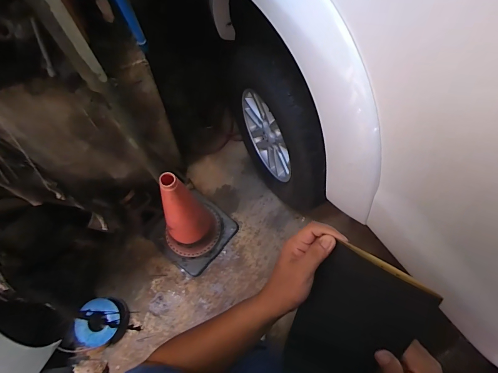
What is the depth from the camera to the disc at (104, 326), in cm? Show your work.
Edges: (73, 323), (129, 323)
Physical size parallel to the image plane: about 26.1 cm
Size in the image = 129 - 73 = 56 px
Focal length: about 290 px
Distance = focal length * physical size / size in the image = 290 * 26.1 / 56 = 135.2 cm
